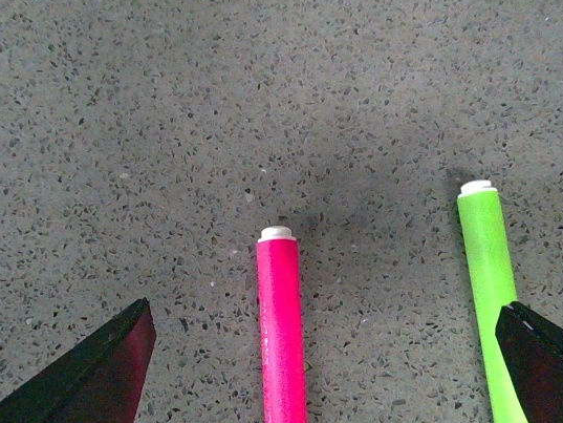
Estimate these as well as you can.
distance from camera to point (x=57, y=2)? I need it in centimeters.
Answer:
19.3 cm
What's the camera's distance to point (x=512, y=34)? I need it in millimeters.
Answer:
183 mm
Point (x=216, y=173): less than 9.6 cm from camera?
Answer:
no
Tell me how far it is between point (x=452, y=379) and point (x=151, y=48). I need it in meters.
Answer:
0.184 m
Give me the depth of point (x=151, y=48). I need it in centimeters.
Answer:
18.6 cm
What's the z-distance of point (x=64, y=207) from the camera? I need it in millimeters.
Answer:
172 mm
